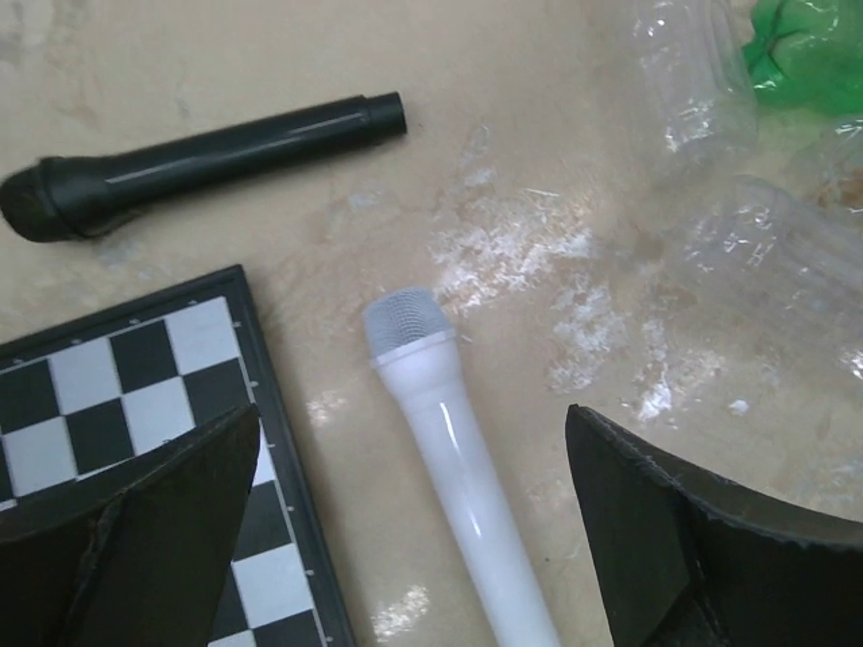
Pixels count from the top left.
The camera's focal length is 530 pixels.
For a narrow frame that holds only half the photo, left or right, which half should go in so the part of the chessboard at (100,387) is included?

left

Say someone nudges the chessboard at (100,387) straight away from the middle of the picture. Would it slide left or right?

left

